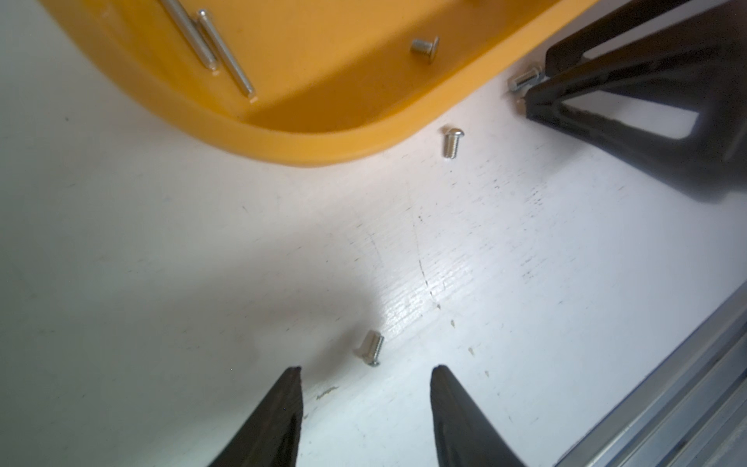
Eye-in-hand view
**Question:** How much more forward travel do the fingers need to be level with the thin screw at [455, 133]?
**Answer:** I'd say 0.075m.

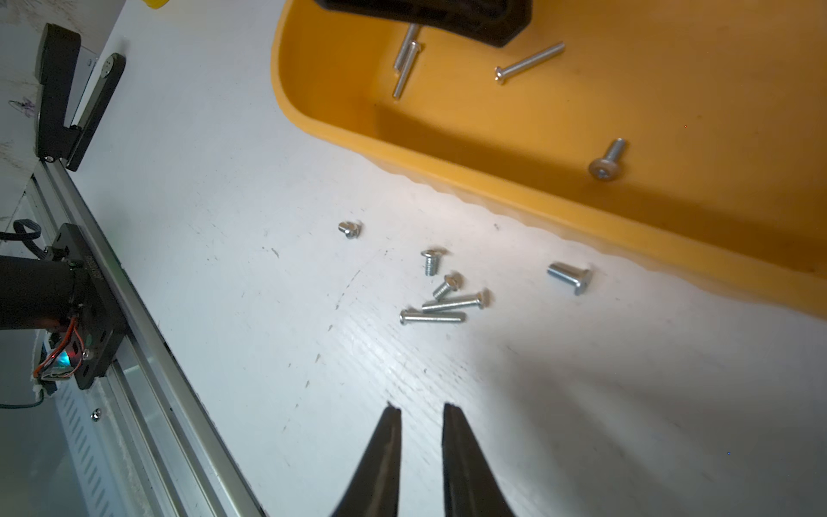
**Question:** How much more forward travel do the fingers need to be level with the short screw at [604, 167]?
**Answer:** I'd say 0.062m.

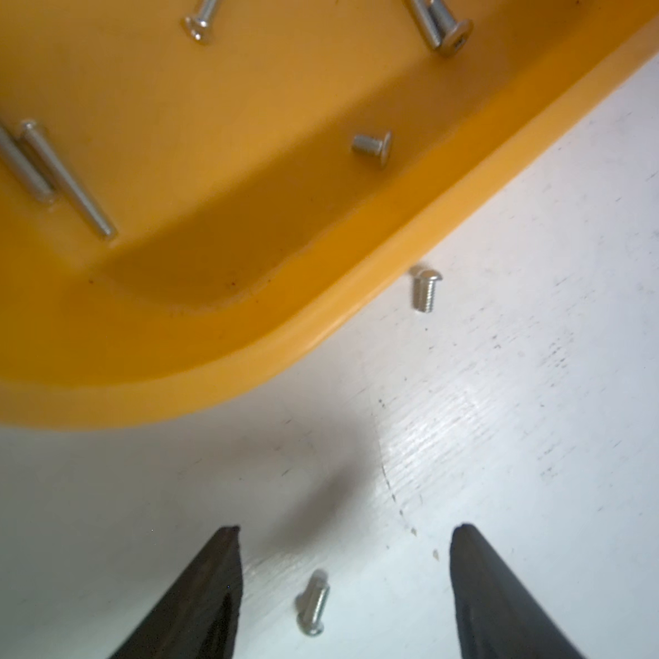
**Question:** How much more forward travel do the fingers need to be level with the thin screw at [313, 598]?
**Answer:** I'd say 0.010m.

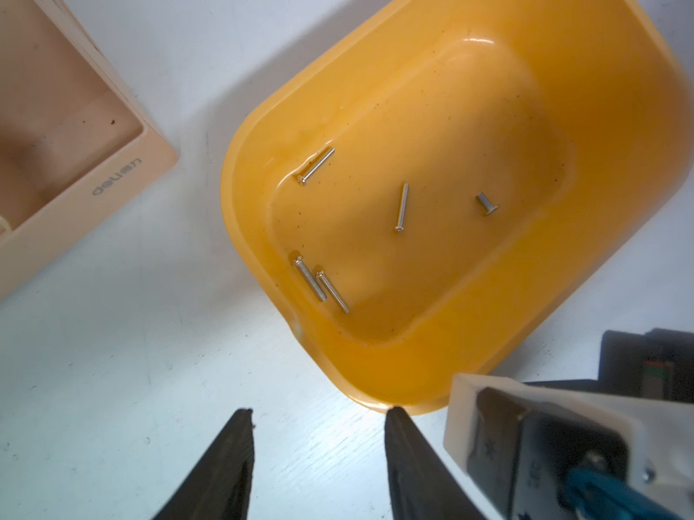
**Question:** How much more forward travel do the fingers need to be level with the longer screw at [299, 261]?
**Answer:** I'd say 0.110m.

